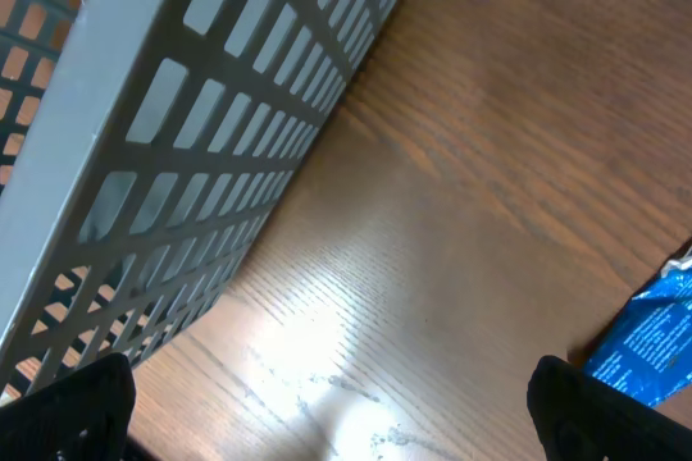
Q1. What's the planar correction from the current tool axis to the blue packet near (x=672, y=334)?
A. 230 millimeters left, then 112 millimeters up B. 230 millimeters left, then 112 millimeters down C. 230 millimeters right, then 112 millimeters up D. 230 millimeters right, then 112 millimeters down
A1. D.

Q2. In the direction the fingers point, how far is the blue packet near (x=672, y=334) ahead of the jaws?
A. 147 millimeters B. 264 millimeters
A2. A.

